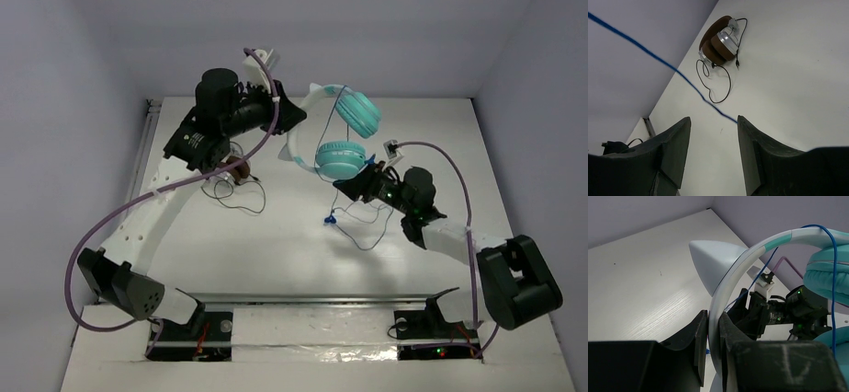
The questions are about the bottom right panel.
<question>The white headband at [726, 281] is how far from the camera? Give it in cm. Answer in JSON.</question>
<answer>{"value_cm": 12.4}</answer>
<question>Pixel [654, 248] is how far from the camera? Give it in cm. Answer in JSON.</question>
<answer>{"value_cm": 59.7}</answer>
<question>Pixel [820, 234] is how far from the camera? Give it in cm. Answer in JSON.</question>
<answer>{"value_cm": 12.4}</answer>
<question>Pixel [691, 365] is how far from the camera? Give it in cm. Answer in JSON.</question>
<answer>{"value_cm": 6.8}</answer>
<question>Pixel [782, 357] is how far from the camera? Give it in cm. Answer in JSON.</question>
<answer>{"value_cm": 3.2}</answer>
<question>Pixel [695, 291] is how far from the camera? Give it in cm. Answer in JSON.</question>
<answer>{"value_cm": 58.3}</answer>
